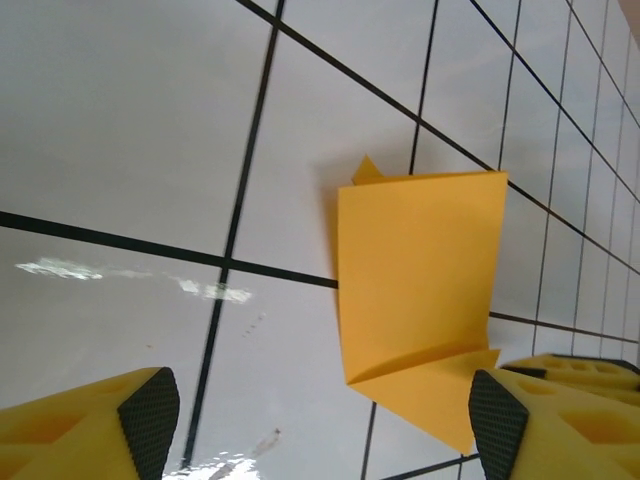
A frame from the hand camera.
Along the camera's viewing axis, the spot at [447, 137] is twenty-four centimetres out.
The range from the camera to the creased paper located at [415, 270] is twenty centimetres.
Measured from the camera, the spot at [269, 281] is sixteen centimetres away.
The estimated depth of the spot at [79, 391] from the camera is eight centimetres.
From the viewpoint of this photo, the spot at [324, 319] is eighteen centimetres away.
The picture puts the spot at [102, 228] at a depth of twelve centimetres.
